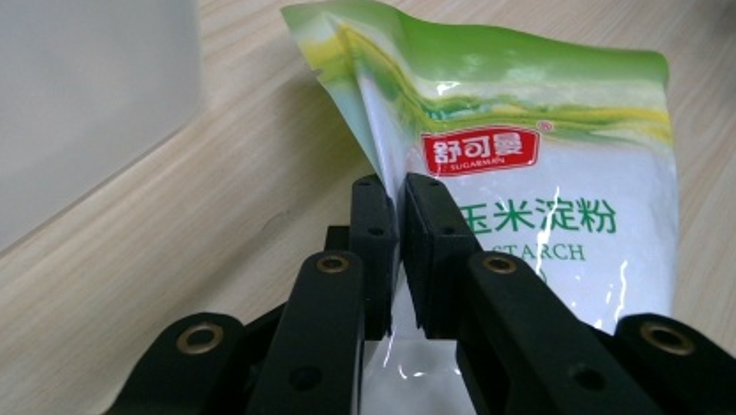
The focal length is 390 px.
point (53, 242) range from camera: 12 centimetres
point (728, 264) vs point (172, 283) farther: point (728, 264)
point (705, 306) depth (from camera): 17 centimetres
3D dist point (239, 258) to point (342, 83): 7 centimetres
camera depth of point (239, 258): 13 centimetres
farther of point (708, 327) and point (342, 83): point (708, 327)
